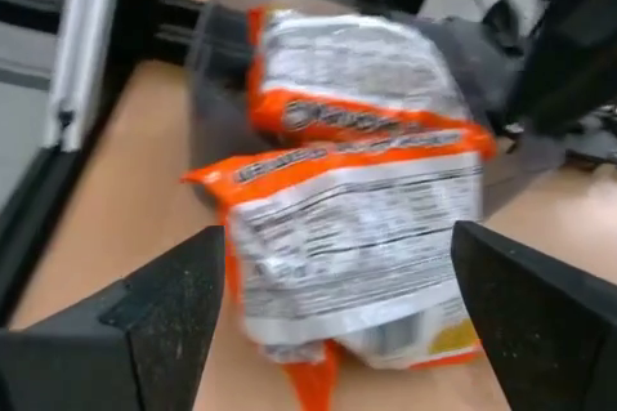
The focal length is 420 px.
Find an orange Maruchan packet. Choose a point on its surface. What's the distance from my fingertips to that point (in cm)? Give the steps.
Where the fingertips would meet: at (336, 252), depth ≈ 10.9 cm
Orange Maruchan packet: at (341, 211), depth ≈ 16.2 cm
Ahead = object depth - fingertip depth = 16.2 - 10.9 = 5.3 cm
Right of the fingertips ≈ 0.7 cm
Down from the fingertips ≈ -0.6 cm
Distance = √(ahead² + right² + down²) = √(5.3² + 0.7² + (-0.6)²) = 5.4 cm
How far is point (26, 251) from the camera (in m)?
0.182
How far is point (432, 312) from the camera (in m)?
0.173
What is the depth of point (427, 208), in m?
0.176
